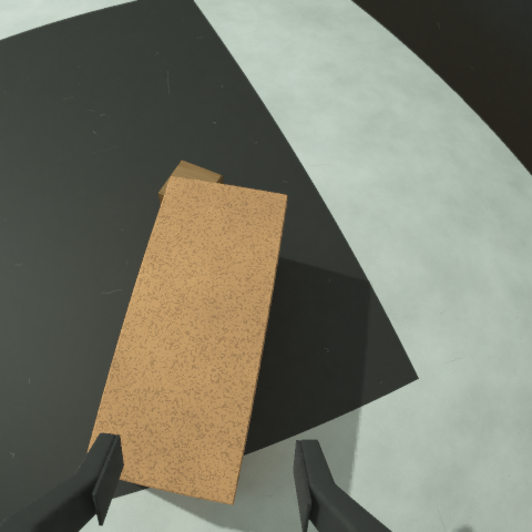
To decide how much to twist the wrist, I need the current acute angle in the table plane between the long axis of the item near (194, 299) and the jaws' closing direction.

80 deg

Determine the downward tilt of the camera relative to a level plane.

62 deg

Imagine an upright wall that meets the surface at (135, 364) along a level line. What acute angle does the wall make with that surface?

90 deg

